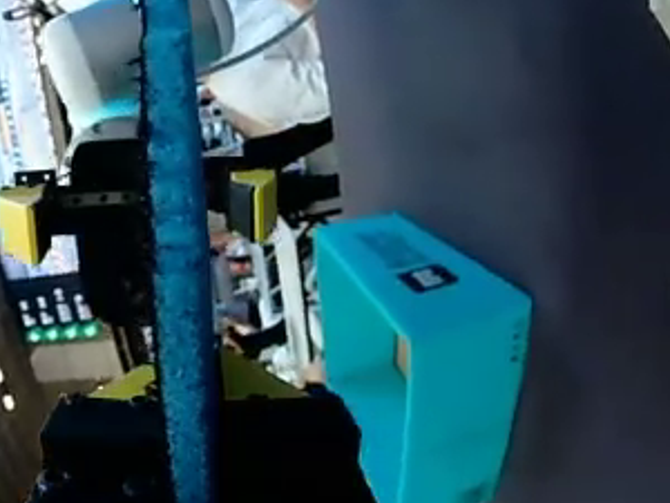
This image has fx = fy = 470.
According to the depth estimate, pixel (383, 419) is 732 millimetres from the camera.
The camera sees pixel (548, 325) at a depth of 423 millimetres.
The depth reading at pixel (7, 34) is 4724 millimetres.
